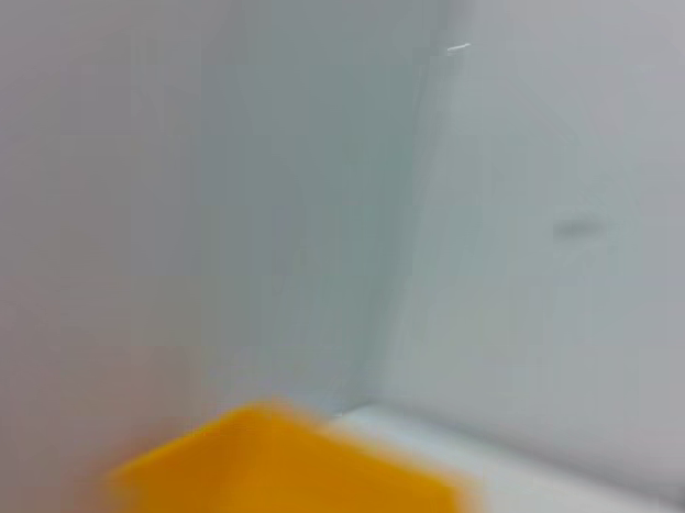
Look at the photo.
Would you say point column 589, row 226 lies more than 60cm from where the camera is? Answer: yes
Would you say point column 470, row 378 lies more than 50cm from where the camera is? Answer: yes
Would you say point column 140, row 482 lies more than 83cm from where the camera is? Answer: no
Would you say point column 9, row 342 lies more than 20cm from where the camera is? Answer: yes
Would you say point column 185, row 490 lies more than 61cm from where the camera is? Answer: no
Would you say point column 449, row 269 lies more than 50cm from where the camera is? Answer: yes
